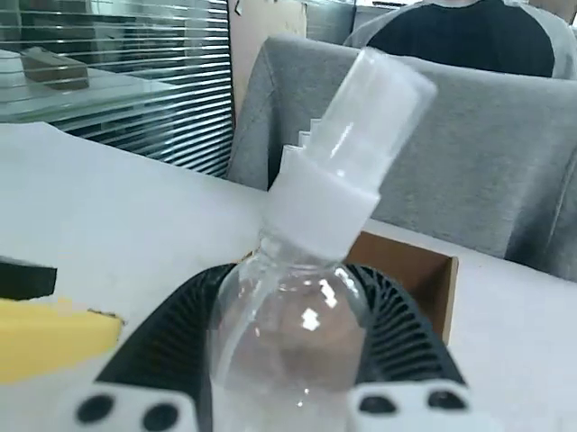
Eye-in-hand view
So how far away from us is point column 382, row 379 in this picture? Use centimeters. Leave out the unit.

8.3

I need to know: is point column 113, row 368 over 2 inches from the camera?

Yes

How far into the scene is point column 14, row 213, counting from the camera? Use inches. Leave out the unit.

16.6

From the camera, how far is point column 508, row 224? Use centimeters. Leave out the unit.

42.0

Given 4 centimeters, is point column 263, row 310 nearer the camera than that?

No

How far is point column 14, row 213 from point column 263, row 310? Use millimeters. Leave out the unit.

428

